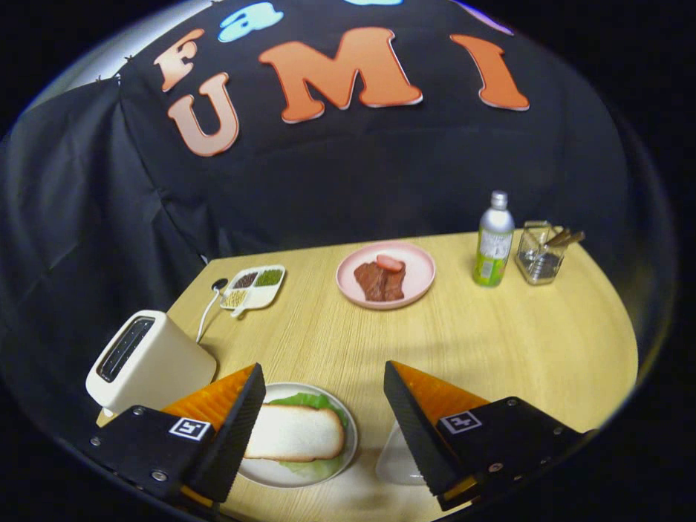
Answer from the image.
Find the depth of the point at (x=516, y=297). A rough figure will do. 15 inches
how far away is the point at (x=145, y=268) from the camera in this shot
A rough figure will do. 30 inches
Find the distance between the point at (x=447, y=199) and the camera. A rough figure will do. 24 inches
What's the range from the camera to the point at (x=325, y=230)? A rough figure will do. 31 inches
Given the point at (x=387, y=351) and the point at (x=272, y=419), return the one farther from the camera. The point at (x=387, y=351)
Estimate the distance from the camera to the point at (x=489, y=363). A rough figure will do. 11 inches
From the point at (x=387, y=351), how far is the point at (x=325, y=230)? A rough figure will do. 21 inches
